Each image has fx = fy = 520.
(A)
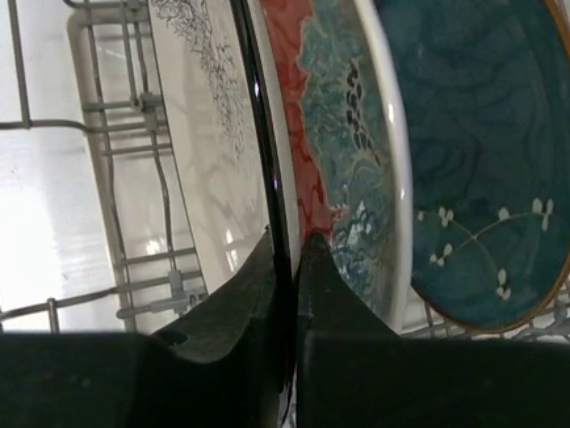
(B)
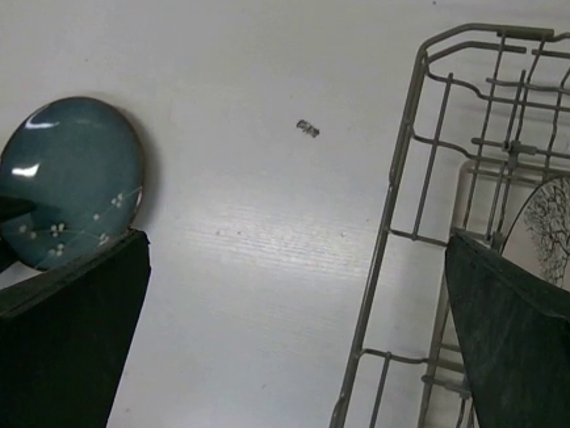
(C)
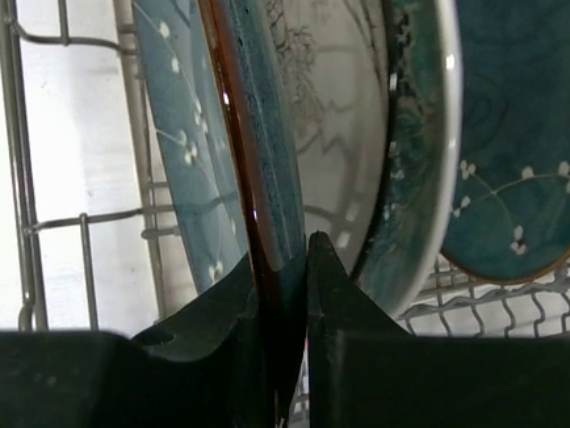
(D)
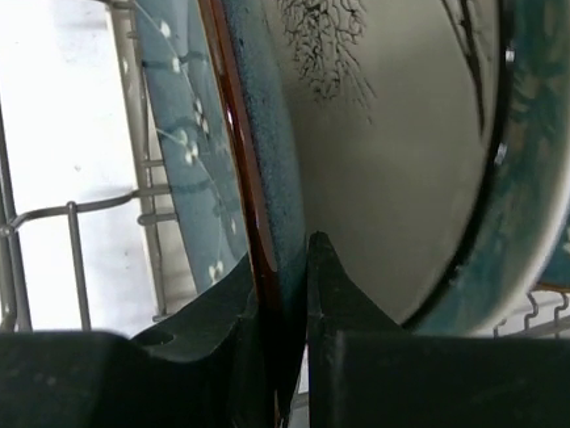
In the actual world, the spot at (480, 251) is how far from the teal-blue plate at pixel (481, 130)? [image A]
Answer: 69 millimeters
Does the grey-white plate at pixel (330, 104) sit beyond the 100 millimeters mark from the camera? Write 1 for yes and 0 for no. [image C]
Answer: 1
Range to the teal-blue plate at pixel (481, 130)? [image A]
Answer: 263 millimeters
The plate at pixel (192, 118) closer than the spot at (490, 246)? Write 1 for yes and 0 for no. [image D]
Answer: 0
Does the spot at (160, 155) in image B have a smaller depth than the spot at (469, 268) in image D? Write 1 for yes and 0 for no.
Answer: 0
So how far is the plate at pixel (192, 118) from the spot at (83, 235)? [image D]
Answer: 171 millimeters
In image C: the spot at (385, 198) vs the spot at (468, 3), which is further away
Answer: the spot at (468, 3)
